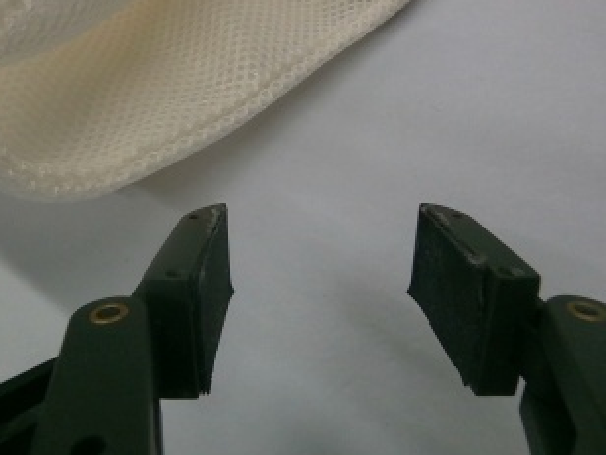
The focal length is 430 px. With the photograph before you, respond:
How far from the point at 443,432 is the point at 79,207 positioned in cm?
15.9

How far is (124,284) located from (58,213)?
52 mm

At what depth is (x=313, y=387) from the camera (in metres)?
0.13

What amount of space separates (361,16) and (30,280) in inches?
7.04

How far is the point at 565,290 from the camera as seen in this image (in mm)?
130

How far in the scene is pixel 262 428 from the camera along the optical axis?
12.3 centimetres

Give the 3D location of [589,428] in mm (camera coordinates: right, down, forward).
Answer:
(35, 25, 53)

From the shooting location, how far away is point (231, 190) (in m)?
0.17

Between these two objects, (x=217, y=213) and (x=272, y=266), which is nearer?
(x=217, y=213)

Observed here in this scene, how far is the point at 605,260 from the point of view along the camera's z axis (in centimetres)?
13.3

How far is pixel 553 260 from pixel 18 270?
0.19 m

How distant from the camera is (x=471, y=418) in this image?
0.12 meters

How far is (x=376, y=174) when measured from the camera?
0.533 feet

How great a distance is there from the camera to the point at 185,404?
130 millimetres

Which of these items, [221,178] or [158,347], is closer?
[158,347]

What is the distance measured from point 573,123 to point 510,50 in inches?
1.78

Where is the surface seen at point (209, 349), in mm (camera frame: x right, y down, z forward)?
(-17, 22, 77)

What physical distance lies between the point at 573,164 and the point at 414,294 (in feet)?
0.30

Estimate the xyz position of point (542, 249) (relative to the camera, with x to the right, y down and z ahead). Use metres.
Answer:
(0.077, 0.007, 0.138)

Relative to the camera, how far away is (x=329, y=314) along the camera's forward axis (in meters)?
0.14
